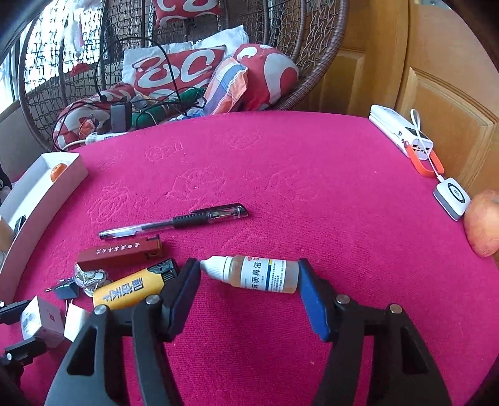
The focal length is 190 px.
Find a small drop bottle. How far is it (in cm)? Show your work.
Pixel: (250, 272)
Endpoints: (247, 288), (250, 256)
Apparent size = sqrt((250 - 247)^2 + (288 - 256)^2) = 32 px
Real size ≈ 1.9 cm
Distance from the camera = focal length * real size / apparent size = 190 * 1.9 / 32 = 11.3 cm
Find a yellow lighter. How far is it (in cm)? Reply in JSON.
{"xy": [125, 292], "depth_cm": 10.7}
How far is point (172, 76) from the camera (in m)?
0.554
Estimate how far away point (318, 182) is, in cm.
19.0
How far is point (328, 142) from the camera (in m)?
0.246
